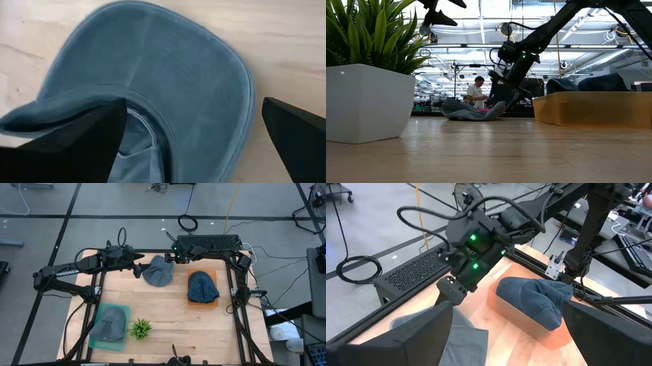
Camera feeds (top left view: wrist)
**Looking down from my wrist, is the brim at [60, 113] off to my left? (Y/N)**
Y

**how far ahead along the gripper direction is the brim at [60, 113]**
Looks like 58 mm.

